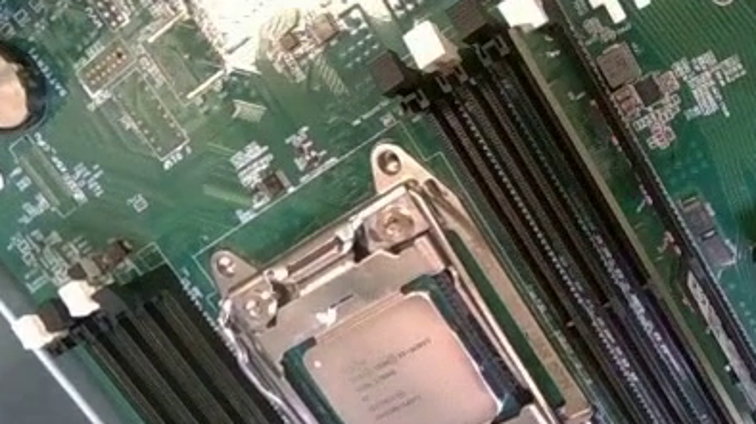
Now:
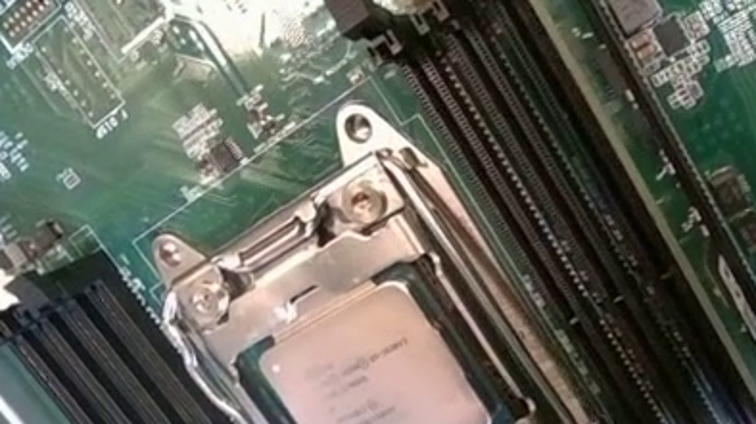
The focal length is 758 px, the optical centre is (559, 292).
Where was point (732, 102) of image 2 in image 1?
[699, 144]
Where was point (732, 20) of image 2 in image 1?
[698, 78]
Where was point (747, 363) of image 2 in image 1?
[711, 360]
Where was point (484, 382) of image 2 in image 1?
[494, 375]
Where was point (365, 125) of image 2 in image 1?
[394, 160]
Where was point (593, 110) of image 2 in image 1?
[582, 155]
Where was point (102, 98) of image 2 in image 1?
[169, 136]
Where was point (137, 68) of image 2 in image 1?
[200, 111]
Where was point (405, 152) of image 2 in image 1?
[429, 183]
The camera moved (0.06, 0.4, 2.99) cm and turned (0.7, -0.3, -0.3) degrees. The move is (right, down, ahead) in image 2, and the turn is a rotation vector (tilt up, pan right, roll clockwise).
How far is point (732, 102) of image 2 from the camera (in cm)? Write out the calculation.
In image 1: (699, 144)
Lens distortion: small
Corrected for the turn = (699, 144) rotated by (-0.7, 0.3, 0.3) degrees = (704, 154)
Disparity in y = 154 - 102 = 52 px
Pixels from centre = 154 - 292 = -138 px
Depth = (focal length * move down - pixels from centre * move ahead) / disparity = (758 * 0.4 - (-138) * 2.99) / 52 = (303.2 - (-412.62)) / 52 = 715.82 / 52 = 13.8 cm
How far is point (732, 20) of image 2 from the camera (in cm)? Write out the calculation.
In image 1: (698, 78)
Lens distortion: small
Corrected for the turn = (698, 78) rotated by (-0.7, 0.3, 0.3) degrees = (703, 88)
Disparity in y = 88 - 20 = 68 px
Pixels from centre = 88 - 292 = -204 px
Depth = (focal length * move down - pixels from centre * move ahead) / disparity = (758 * 0.4 - (-204) * 2.99) / 68 = (303.2 - (-609.96)) / 68 = 913.16 / 68 = 13.4 cm
